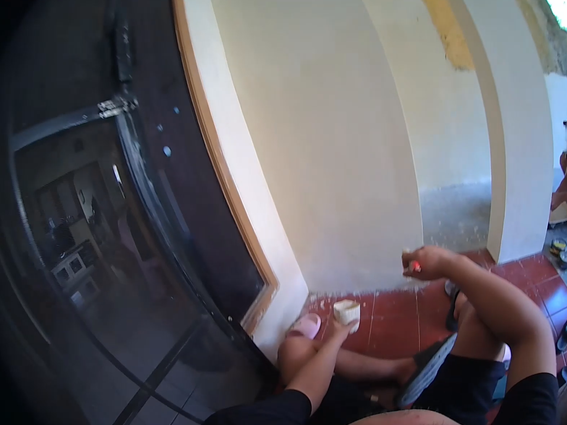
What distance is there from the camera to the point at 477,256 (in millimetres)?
815

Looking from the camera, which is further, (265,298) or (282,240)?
(282,240)

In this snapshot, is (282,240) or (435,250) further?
(282,240)

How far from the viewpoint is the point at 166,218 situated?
453 mm

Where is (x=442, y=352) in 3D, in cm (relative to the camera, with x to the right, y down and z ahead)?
(45.9, 43.2, 43.8)

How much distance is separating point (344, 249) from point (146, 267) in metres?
1.215

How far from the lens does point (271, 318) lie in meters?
0.803

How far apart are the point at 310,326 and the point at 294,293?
0.190 meters

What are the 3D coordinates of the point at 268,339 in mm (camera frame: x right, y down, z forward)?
(-71, 486, 752)

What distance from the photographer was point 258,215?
34.57 inches

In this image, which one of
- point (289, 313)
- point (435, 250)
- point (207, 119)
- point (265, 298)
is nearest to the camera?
point (435, 250)

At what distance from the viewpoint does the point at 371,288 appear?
0.975 meters

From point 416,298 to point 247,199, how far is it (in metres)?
0.844

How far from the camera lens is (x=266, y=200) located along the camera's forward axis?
929mm

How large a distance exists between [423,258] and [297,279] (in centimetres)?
74.3

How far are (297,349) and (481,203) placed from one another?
165.6 centimetres

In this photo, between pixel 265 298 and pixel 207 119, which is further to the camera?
pixel 265 298

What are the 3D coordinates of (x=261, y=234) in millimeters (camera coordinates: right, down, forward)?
(-88, 88, 876)

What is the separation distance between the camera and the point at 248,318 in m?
0.715

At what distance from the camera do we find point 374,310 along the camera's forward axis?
0.855 metres

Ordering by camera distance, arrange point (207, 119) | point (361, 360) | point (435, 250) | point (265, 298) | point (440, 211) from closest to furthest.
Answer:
1. point (435, 250)
2. point (361, 360)
3. point (207, 119)
4. point (265, 298)
5. point (440, 211)

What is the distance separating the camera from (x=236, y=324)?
0.608 metres

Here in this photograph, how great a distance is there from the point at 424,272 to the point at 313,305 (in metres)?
0.747
